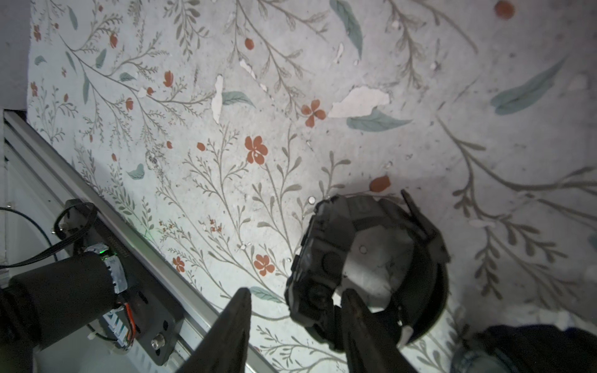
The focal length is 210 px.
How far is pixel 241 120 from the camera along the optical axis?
0.144 meters

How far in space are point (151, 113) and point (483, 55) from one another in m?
0.225

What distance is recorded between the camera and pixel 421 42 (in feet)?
0.324

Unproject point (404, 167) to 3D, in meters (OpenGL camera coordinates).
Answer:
(0.056, 0.007, -0.107)

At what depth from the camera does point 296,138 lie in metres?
0.129

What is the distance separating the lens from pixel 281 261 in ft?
0.473

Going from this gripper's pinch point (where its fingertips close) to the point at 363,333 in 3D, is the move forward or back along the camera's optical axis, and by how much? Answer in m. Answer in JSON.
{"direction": "back", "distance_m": 0.027}

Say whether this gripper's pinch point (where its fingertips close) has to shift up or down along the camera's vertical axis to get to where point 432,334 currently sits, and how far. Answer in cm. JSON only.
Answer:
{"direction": "down", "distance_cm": 2.5}

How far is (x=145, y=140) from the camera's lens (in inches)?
7.40

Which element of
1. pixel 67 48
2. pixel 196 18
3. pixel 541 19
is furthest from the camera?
pixel 67 48

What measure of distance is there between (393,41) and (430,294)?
0.367ft

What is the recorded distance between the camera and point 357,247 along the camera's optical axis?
121mm

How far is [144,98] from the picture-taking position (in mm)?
182

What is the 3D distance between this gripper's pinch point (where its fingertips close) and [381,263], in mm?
53

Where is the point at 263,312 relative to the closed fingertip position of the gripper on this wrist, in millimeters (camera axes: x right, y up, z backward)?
(-25, -40, -61)

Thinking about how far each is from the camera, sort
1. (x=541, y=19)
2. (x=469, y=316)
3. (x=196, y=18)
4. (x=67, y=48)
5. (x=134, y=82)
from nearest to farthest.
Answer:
(x=541, y=19), (x=469, y=316), (x=196, y=18), (x=134, y=82), (x=67, y=48)

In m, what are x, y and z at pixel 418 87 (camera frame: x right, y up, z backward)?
(0.059, 0.043, -0.101)

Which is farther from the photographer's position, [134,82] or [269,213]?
[134,82]

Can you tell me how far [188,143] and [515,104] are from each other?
0.196 metres

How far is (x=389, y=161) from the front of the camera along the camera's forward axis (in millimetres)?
110

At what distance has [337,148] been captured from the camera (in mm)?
120

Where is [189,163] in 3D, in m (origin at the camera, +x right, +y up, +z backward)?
(-0.086, 0.014, -0.169)

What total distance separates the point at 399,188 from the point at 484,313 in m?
0.068

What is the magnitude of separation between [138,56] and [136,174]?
97 millimetres

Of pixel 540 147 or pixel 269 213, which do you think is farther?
pixel 269 213

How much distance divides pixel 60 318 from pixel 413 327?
255mm

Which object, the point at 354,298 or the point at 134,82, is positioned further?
the point at 134,82
